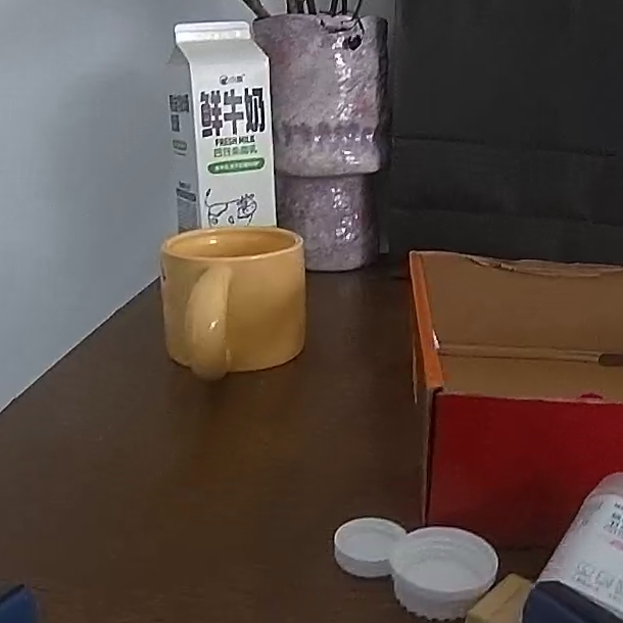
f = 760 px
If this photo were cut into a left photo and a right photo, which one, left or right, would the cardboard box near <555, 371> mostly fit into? right
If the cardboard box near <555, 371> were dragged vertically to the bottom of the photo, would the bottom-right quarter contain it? yes
